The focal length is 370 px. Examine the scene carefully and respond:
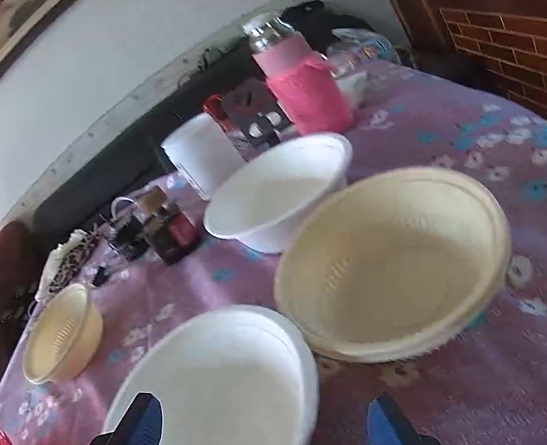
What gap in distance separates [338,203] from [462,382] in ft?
0.491

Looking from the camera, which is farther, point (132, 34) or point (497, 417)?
point (132, 34)

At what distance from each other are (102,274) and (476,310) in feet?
1.795

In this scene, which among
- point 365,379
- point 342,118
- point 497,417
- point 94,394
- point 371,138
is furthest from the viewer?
point 342,118

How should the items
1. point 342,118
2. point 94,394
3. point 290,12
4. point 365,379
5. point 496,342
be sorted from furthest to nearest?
point 290,12 → point 342,118 → point 94,394 → point 365,379 → point 496,342

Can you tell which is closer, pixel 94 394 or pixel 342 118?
pixel 94 394

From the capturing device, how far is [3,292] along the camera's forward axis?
4.537 ft

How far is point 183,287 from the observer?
0.386 m

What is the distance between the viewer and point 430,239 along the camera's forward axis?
245 millimetres

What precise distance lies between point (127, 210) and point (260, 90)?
274 mm

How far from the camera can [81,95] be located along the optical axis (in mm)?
1594

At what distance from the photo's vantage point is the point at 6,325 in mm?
1265

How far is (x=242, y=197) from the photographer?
0.388 meters

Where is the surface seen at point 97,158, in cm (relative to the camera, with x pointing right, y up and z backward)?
(-83.3, 34.4, -161.8)

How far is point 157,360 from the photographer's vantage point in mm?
231

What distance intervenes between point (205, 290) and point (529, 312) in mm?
286

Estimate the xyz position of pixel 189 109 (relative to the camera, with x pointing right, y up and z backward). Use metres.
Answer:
(-0.350, 0.498, -1.511)

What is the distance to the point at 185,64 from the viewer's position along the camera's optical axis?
5.331 feet

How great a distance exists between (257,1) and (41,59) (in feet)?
3.530

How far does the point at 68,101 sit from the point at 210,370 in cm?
183.7

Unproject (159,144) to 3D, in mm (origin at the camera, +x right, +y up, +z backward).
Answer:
(-489, 356, -1536)

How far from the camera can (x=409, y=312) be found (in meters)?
0.215
